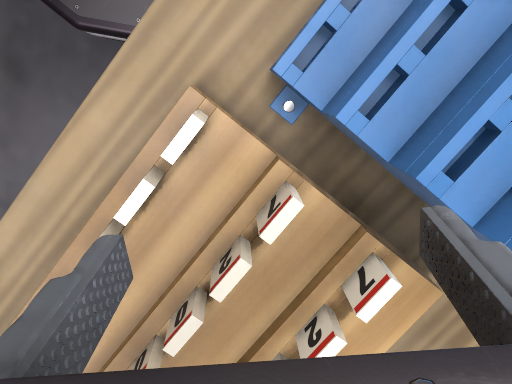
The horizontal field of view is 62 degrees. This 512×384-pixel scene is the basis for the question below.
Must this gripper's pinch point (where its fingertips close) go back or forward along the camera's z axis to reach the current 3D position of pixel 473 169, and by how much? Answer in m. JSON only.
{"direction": "forward", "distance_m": 0.079}

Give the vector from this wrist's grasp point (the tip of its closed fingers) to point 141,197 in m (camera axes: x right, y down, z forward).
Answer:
(-0.085, -0.016, 0.132)

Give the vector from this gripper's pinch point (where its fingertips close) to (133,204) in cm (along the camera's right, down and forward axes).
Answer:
(-9.1, -1.1, 13.3)

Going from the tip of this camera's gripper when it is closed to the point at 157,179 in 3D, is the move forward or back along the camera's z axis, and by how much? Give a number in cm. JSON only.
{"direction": "forward", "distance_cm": 14.7}

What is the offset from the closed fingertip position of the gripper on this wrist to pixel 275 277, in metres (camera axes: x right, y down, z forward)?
(0.010, 0.050, 0.183)

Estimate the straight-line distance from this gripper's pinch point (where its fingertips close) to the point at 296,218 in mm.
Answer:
172

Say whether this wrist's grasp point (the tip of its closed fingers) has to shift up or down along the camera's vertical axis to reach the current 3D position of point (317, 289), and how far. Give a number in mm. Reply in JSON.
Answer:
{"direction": "down", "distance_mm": 57}

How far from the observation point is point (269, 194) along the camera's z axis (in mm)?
326

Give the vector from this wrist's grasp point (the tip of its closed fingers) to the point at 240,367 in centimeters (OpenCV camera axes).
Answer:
(-0.8, 1.0, -8.9)

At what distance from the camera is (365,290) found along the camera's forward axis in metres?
0.302

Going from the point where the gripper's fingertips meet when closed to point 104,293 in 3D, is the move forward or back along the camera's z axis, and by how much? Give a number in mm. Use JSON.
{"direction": "back", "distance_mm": 22}

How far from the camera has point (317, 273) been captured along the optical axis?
346mm

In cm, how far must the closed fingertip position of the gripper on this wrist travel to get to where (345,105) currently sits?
14.3

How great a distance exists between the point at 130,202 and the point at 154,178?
0.025 m

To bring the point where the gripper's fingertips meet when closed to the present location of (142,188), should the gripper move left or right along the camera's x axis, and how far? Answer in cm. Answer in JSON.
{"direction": "left", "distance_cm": 8.4}

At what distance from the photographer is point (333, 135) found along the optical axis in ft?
1.160

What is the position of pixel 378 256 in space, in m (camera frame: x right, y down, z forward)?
(0.094, 0.050, 0.328)

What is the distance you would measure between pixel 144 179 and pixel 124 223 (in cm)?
3.5

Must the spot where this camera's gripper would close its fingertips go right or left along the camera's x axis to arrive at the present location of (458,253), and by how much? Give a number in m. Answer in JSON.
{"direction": "right", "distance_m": 0.053}
